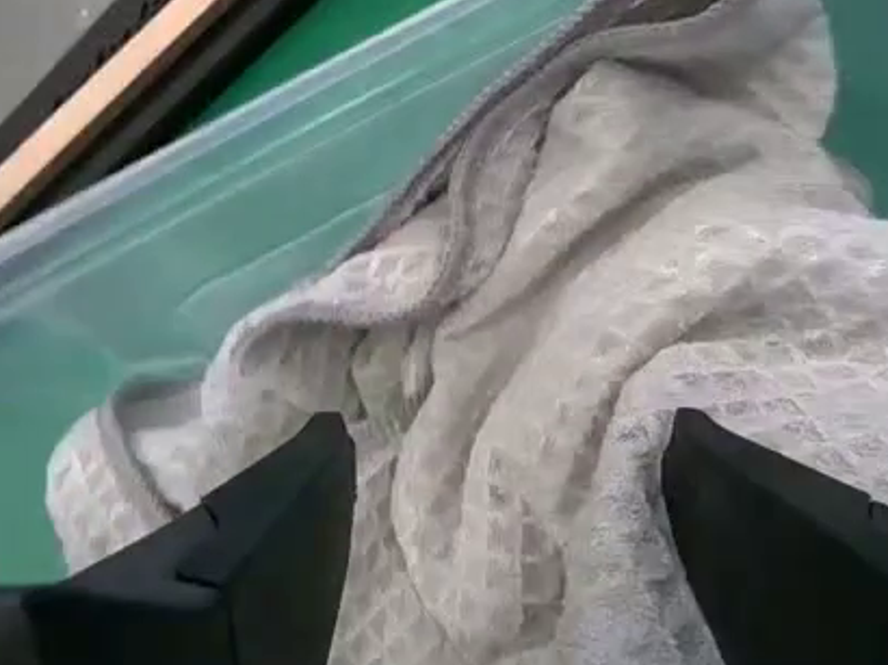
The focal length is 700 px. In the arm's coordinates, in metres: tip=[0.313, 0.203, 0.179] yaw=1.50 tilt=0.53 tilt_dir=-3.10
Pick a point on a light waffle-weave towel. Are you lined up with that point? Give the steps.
Light waffle-weave towel: pixel (653, 364)
Where the gripper would land: (504, 448)
Gap right in the picture: about 0.025 m
Gap up in the picture: about 0.014 m
Picture right, in the arm's axes = (cos(yaw), sin(yaw)) = (cos(1.50), sin(1.50)) = (0.071, 0.997)
Picture up, in the arm's axes = (-sin(yaw), cos(yaw)) = (-0.997, 0.071)
Move = gap right * picture right + gap up * picture up = 0.025 * (0.071, 0.997) + 0.014 * (-0.997, 0.071) = (-0.012, 0.026) m
Target = tip + move = (0.313, 0.203) + (-0.012, 0.026) = (0.301, 0.229) m
Distance to move = sqrt((-0.012)^2 + 0.026^2) = 0.029 m
Lined up (within 0.02 m)? 0.029 >= 0.02, so no
